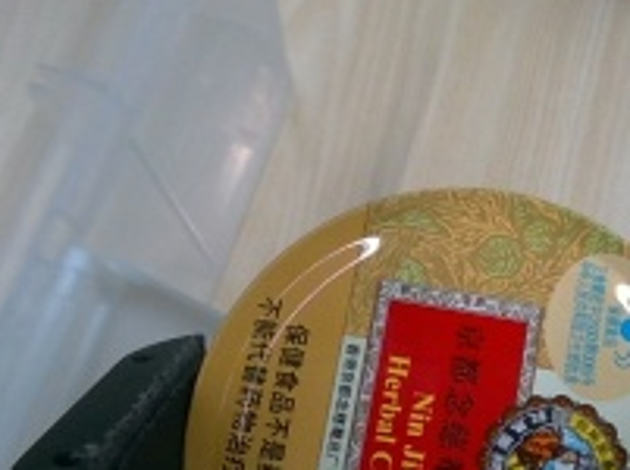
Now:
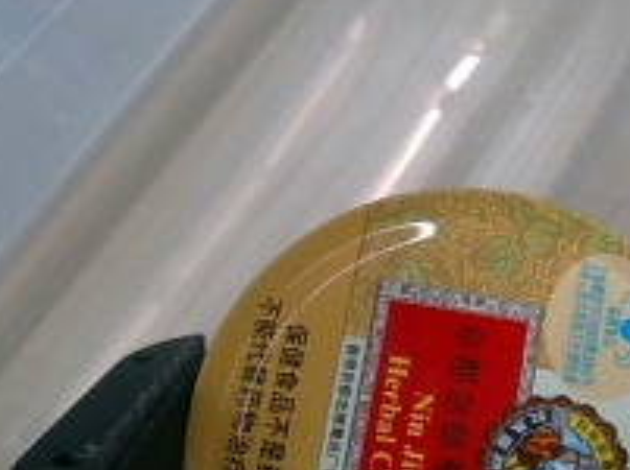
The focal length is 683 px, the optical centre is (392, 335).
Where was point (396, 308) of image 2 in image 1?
moved
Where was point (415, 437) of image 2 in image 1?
moved
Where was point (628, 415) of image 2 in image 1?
moved
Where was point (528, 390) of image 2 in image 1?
moved
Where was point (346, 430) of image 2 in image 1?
moved
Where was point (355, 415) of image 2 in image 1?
moved
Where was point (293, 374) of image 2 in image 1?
moved
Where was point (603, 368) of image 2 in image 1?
moved
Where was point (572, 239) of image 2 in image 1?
moved
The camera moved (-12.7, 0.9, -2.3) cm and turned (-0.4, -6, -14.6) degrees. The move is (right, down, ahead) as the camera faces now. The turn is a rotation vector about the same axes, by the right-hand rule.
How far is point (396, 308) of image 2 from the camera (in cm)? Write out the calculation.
In image 1: it moved, so can't triangulate
Depth ~ 8.2 cm
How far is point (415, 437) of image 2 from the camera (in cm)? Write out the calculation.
In image 1: it moved, so can't triangulate
Depth ~ 8.0 cm
